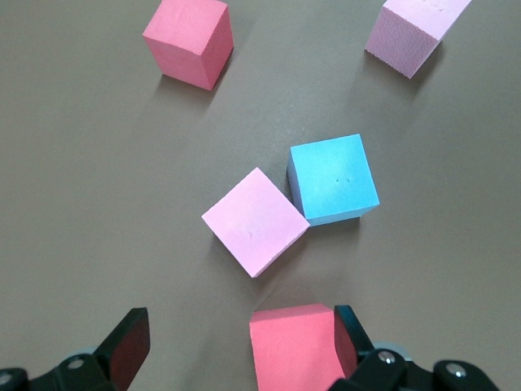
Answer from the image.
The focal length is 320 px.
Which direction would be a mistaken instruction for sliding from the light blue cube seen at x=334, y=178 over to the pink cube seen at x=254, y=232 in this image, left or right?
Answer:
right
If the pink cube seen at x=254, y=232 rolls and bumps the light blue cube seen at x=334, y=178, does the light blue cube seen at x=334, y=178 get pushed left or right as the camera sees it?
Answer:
right
